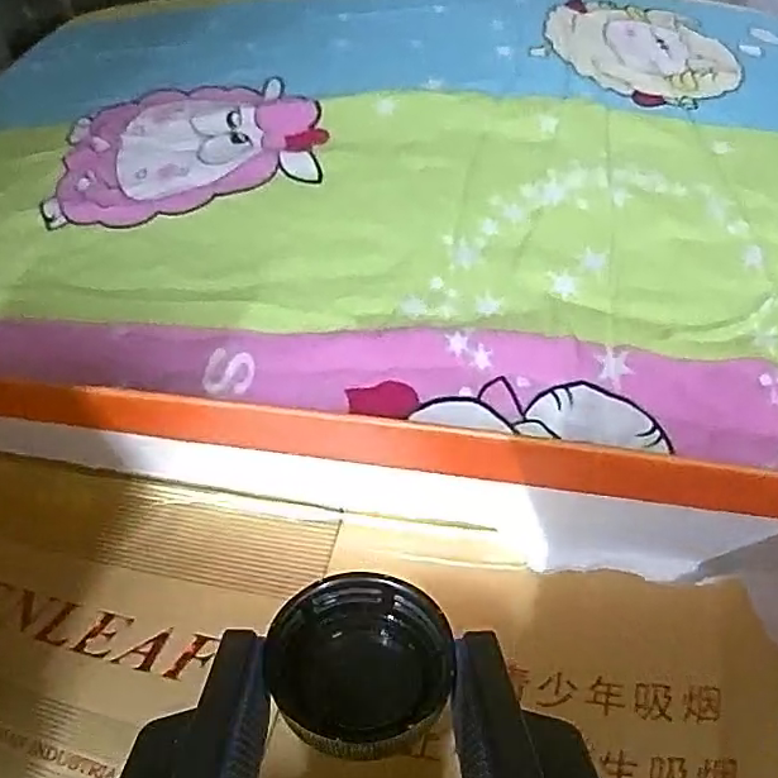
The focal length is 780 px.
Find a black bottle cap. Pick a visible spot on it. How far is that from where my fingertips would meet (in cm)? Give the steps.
Where the fingertips would meet: pixel (372, 666), depth ≈ 12.9 cm
Black bottle cap: pixel (354, 655), depth ≈ 12.5 cm
Ahead = object depth - fingertip depth = 12.5 - 12.9 = -0.4 cm
Right of the fingertips ≈ -0.3 cm
Down from the fingertips ≈ -0.3 cm
Straight-line distance = √(ahead² + right² + down²) = √((-0.4)² + (-0.3)² + (-0.3)²) = 0.6 cm
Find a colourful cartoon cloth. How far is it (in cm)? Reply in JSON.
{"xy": [530, 210], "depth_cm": 23.4}
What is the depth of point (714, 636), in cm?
14.3
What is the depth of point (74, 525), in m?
0.18
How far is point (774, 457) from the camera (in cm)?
17.1
